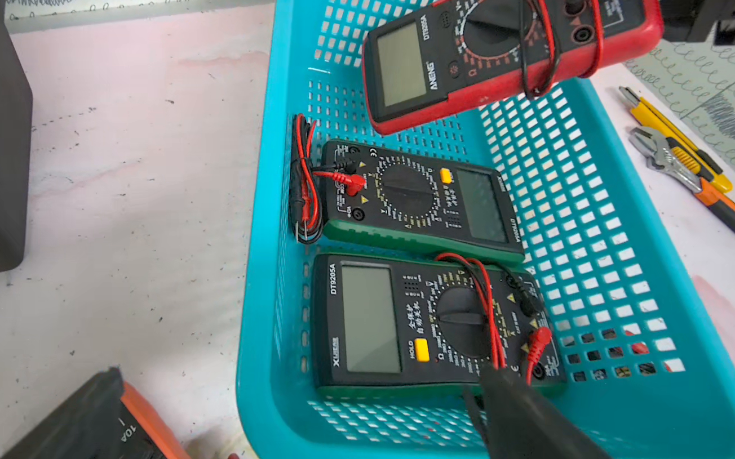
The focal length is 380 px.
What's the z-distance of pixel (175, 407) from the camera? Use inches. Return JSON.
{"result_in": 8.8}
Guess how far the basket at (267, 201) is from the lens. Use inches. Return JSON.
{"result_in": 7.1}
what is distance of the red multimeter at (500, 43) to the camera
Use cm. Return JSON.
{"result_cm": 26.8}
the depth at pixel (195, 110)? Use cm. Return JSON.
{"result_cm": 30.6}
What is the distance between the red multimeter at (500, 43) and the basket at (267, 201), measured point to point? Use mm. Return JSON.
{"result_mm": 197}
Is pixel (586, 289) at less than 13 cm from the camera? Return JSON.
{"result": false}
